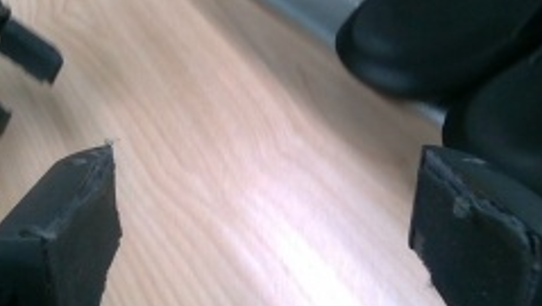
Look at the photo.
Tell me by how much point x=264, y=282 is farther from the camera than point x=64, y=286. (Unit: inches) Return JSON.
=> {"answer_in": 7}
What's the distance between point x=309, y=114 and point x=484, y=196 in inches? Return JSON.
=> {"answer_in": 9}
Checking: how far is point x=484, y=196 from my camera right now in inches? Return JSON.
=> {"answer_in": 3}
